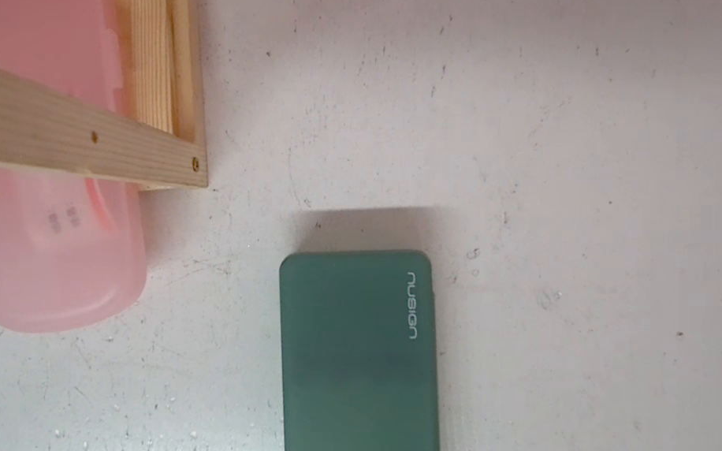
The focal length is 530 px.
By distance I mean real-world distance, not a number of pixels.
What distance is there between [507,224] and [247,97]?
5.54 inches

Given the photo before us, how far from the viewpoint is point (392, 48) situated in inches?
10.31

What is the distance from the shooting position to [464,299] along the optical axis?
0.27m

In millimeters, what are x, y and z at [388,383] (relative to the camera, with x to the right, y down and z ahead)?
(10, 65, 240)

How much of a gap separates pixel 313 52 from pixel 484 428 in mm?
190

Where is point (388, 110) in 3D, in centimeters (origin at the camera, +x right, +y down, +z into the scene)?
(1.2, -5.3, 26.3)

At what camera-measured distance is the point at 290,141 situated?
0.862 ft

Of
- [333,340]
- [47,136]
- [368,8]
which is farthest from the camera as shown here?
[368,8]

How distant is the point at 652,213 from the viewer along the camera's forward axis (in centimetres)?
26.4

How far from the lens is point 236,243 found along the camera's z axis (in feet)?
0.86

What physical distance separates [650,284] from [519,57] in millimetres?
116

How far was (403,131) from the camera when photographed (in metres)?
0.26

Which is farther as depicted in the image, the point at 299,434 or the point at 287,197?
the point at 287,197

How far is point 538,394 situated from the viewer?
0.872ft

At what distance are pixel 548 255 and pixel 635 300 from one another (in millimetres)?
43

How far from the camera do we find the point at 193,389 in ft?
0.86

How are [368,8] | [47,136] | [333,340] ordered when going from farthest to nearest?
[368,8]
[333,340]
[47,136]

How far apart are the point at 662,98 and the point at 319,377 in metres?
0.20

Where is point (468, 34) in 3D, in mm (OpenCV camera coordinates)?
(51, -87, 262)

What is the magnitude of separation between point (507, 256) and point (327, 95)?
114 millimetres

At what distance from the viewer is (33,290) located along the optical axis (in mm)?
218

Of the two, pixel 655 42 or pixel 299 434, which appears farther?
pixel 655 42
